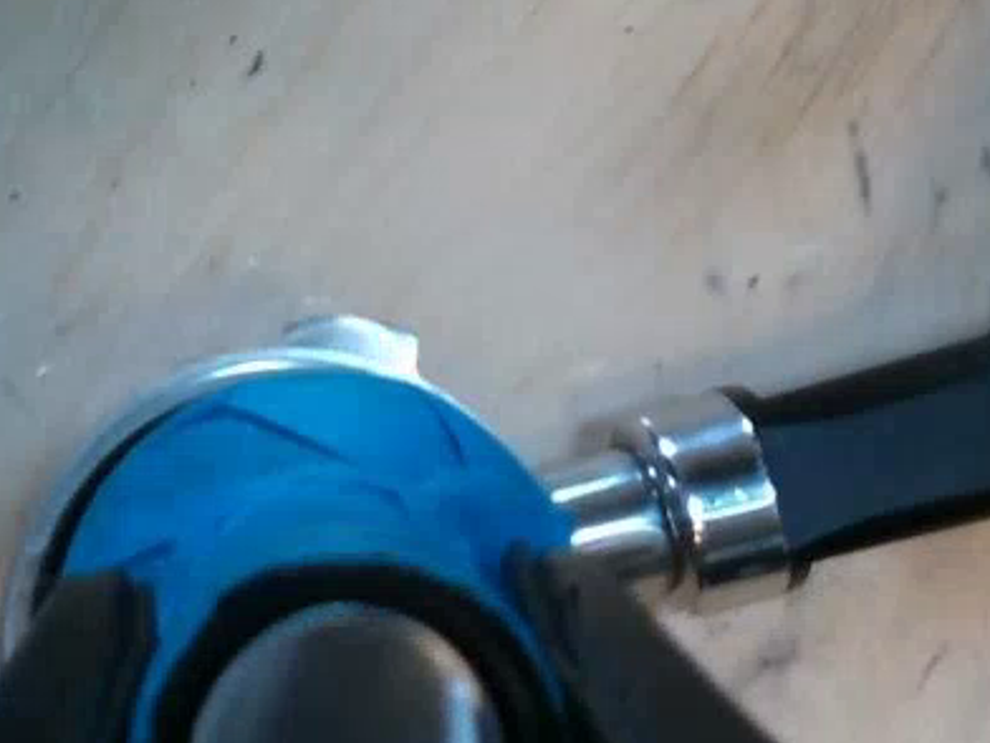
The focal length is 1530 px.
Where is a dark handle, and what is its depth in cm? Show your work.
Pixel: (928, 440)
Opposite edges: (902, 362), (945, 523)
Size in the image = √((945 − 902)² + (523 − 362)²) = 167 px
True size ≈ 1.9 cm
Distance = focal length × true size ÷ size in the image = 1530 × 1.9 ÷ 167 = 17.4 cm
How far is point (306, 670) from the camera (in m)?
0.09
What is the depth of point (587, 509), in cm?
18.0
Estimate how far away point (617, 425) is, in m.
0.20
